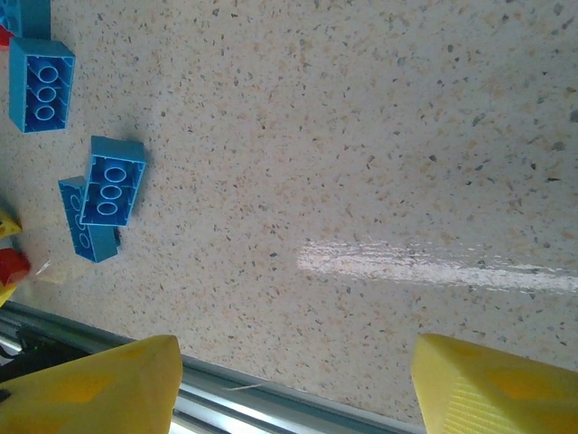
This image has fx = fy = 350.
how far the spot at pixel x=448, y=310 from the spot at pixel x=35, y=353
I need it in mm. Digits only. 518
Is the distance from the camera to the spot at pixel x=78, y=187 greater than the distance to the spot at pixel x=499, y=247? Yep.
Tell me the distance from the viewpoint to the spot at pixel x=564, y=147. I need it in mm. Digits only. 119
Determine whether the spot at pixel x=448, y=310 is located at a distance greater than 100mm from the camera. Yep.
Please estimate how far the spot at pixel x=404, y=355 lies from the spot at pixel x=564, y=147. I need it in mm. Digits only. 117
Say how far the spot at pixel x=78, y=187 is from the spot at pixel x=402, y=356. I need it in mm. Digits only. 245
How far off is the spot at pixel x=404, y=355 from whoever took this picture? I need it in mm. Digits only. 180
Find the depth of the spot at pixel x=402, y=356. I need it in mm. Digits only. 181
